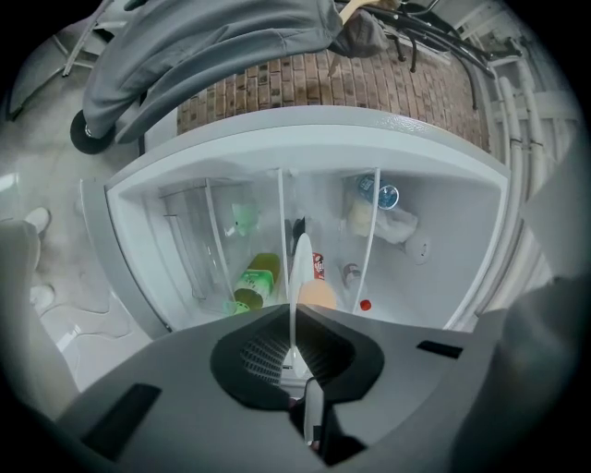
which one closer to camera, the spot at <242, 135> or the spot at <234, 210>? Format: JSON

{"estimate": "spot at <242, 135>"}

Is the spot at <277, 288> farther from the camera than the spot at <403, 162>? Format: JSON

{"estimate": true}

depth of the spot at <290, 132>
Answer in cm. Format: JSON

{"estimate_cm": 11.2}

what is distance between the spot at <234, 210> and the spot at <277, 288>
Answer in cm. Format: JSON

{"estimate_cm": 31.8}

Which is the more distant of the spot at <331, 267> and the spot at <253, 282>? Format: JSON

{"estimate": "spot at <331, 267>"}

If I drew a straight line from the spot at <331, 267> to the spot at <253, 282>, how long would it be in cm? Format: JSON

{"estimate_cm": 36.4}

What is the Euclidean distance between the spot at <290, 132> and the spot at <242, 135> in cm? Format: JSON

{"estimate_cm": 4.7}

